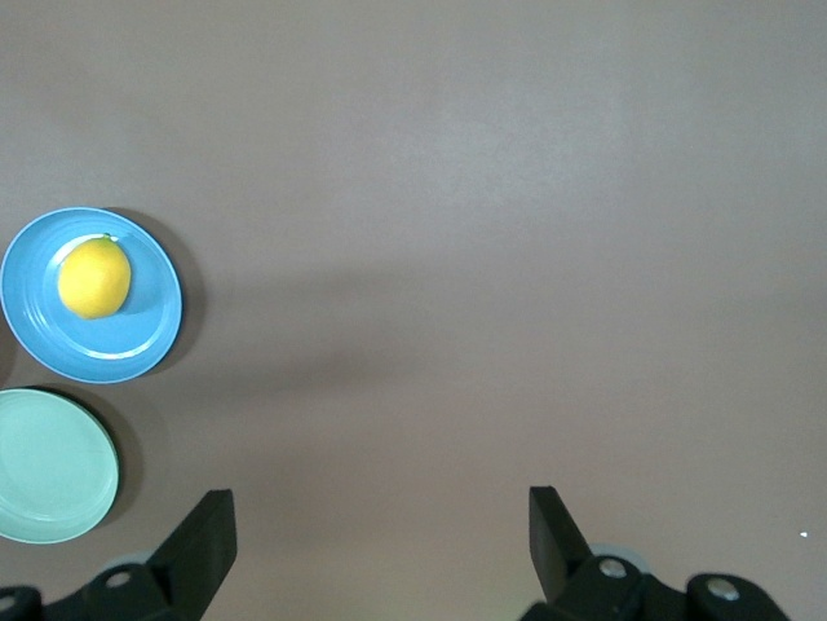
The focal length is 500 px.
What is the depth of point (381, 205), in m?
0.556
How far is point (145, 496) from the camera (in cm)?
62.3
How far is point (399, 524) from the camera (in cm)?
63.1
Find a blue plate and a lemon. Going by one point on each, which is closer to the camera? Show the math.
Blue plate: pixel (145, 339), depth: about 57.5 cm
Lemon: pixel (94, 278), depth: about 50.8 cm
Depths: 50.8 < 57.5
Closer: lemon
